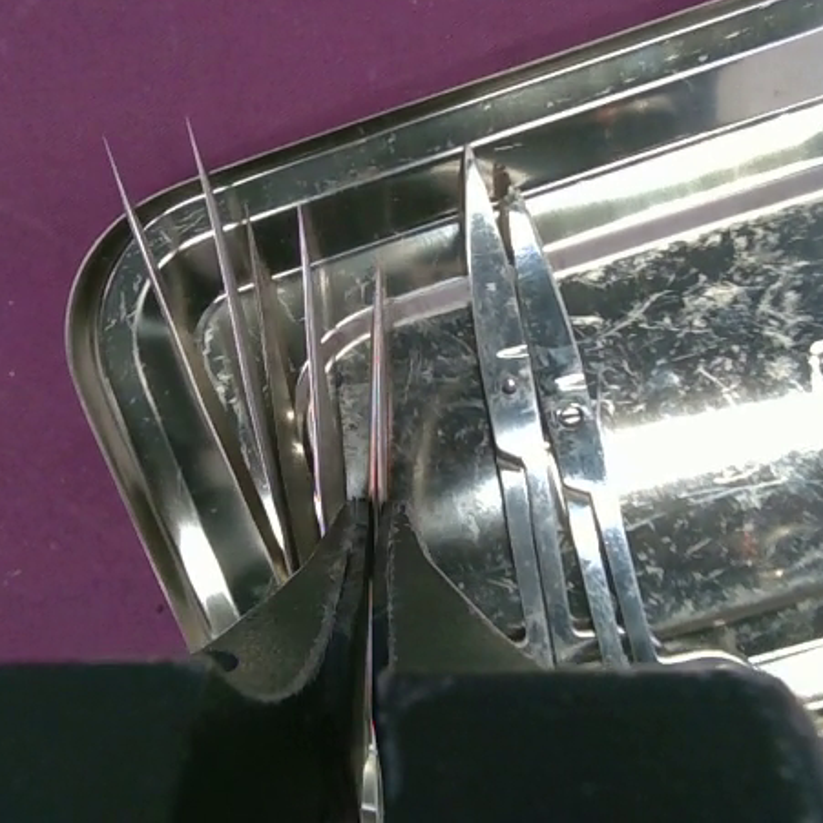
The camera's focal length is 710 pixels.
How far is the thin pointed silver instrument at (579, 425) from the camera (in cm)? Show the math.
True span ≈ 1.1 cm
Opposite edges: (549, 433), (599, 421)
Apparent span = √((599 - 549)² + (433 - 421)²) = 51 px
Depth = focal length × true span / apparent span = 710 × 1.1 / 51 = 15.3 cm
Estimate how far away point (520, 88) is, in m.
0.14
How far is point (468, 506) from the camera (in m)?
0.16
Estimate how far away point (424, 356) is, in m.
0.15
